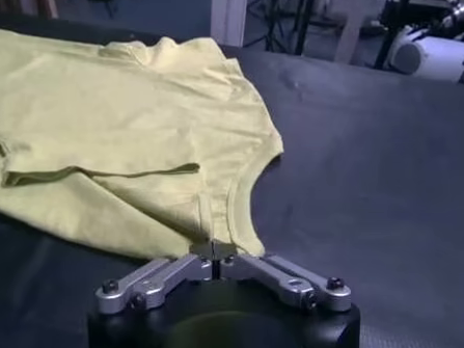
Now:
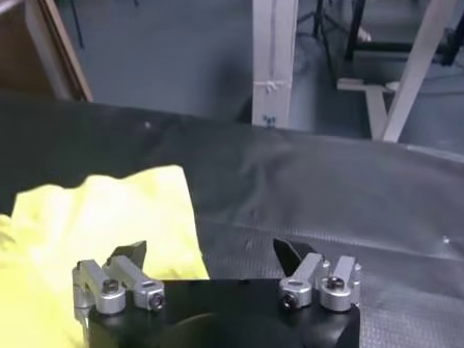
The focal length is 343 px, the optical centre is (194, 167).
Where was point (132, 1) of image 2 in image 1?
[107, 12]
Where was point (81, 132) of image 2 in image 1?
[86, 35]
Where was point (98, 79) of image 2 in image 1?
hidden
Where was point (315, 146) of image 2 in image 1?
[235, 51]
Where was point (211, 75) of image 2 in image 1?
hidden
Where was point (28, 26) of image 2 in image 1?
out of view
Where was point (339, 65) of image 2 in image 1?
hidden
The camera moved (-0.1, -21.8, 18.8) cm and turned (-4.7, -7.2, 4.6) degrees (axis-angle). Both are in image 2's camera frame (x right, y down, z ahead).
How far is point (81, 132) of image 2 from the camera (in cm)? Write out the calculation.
Same point in image 1: (86, 35)
Lens distortion: small
With the camera's turn undone = (86, 35) rotated by (4.7, 7.2, -4.6) degrees = (118, 14)
Parallax in y = 14 - 132 = -118 px
Pixels from centre = 14 - 167 = -153 px
Depth = (focal length * move down - pixels from centre * move ahead) / parallax = (343 * (-21.8) - (-153) * 18.8) / (-118) = (-7477.4 - (-2876.4)) / (-118) = -4601 / (-118) = 39.0 cm
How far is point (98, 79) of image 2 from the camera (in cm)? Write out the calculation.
Same point in image 1: hidden, so can't triangulate
Estimated depth: about 213.3 cm
